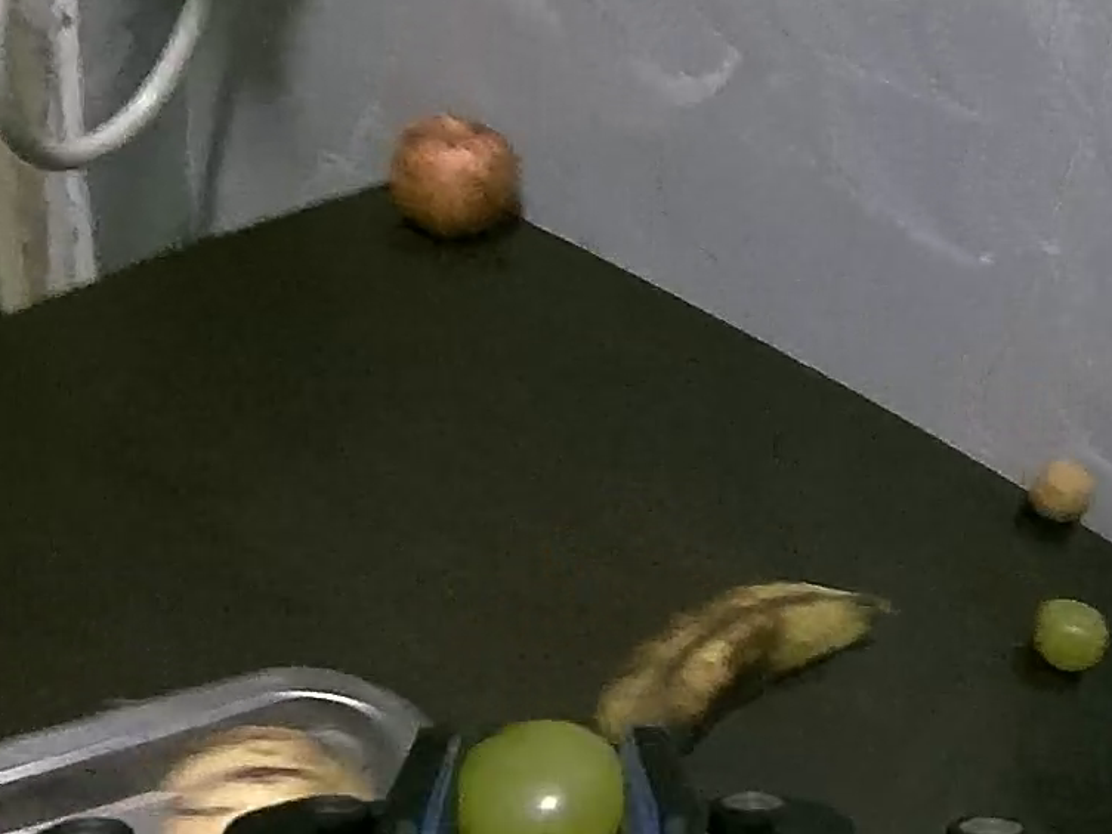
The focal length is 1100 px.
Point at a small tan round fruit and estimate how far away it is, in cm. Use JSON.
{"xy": [1063, 488], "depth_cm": 41.7}
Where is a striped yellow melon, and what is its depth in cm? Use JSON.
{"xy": [263, 772], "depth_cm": 23.2}
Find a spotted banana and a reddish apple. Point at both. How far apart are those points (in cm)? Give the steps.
Spotted banana: at (747, 641), depth ≈ 31.9 cm
Reddish apple: at (454, 173), depth ≈ 51.7 cm
Gap in the image plane ≈ 22.5 cm
Depth gap = 51.7 - 31.9 = 19.8 cm
Total distance = √(gap in the image plane² + depth gap²) = √(22.5² + 19.8²) = 30.0 cm
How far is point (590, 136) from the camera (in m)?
0.53
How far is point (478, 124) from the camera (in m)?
0.54
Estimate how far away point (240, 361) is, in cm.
44.1
